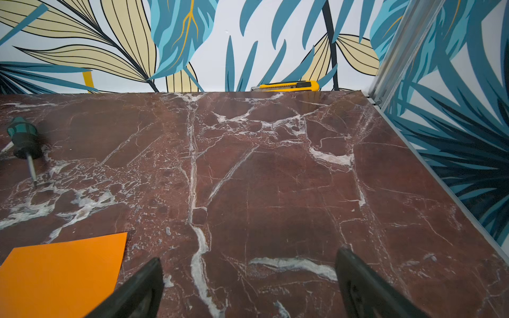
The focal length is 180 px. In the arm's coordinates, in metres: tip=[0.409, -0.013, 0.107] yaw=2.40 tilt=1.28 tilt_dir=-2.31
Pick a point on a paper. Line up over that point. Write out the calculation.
Paper: at (59, 278)
Where the gripper would land: (251, 299)
Gap right in the picture: about -0.184 m
Gap up in the picture: about 0.013 m
Picture right, in the arm's axes = (cos(yaw), sin(yaw)) = (cos(2.40), sin(2.40)) = (-0.737, 0.675)
Picture up, in the arm's axes = (-sin(yaw), cos(yaw)) = (-0.675, -0.737)
Move = gap right * picture right + gap up * picture up = -0.184 * (-0.737, 0.675) + 0.013 * (-0.675, -0.737) = (0.127, -0.134) m
Goal = tip + move = (0.409, -0.013) + (0.127, -0.134) = (0.536, -0.147) m
Length of the move = sqrt(0.127^2 + (-0.134)^2) = 0.185 m
Lined up already (within 0.02 m)? 0.185 >= 0.02, so no
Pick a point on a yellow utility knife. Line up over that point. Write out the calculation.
Yellow utility knife: at (303, 85)
Where the gripper would land: (251, 299)
Gap right in the picture: about 0.119 m
Gap up in the picture: about 0.372 m
Picture right, in the arm's axes = (cos(yaw), sin(yaw)) = (cos(2.40), sin(2.40)) = (-0.737, 0.675)
Picture up, in the arm's axes = (-sin(yaw), cos(yaw)) = (-0.675, -0.737)
Move = gap right * picture right + gap up * picture up = 0.119 * (-0.737, 0.675) + 0.372 * (-0.675, -0.737) = (-0.339, -0.194) m
Goal = tip + move = (0.409, -0.013) + (-0.339, -0.194) = (0.070, -0.207) m
Length of the move = sqrt((-0.339)^2 + (-0.194)^2) = 0.391 m
Lined up already (within 0.02 m)? 0.391 >= 0.02, so no
